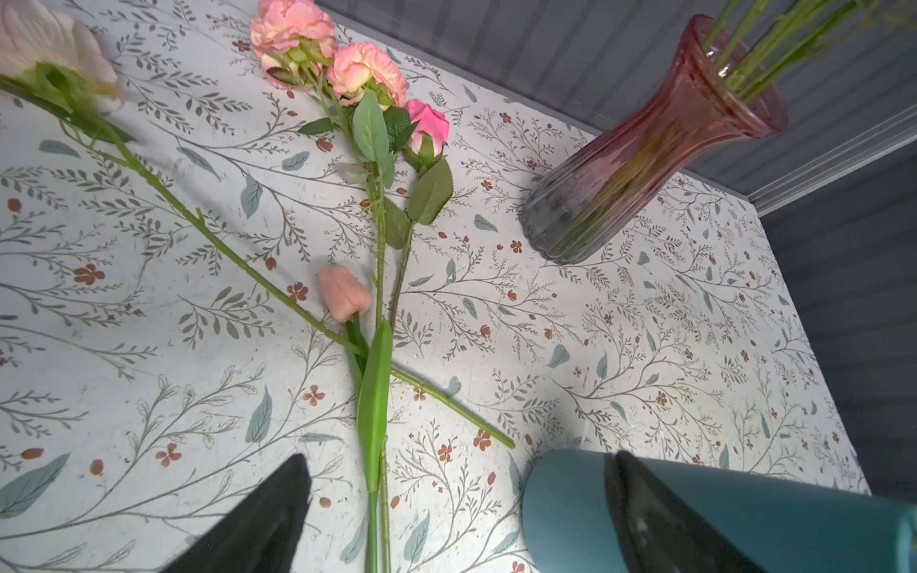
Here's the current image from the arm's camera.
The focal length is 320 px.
Hand placement for shoving the vase toward the gripper: left or right side of it, from the camera's view?
A. left
B. right
B.
To place a caption next to the vase inside the gap between the vase and the gripper, should it sit to the left or right of the vase?
A. right
B. left
B.
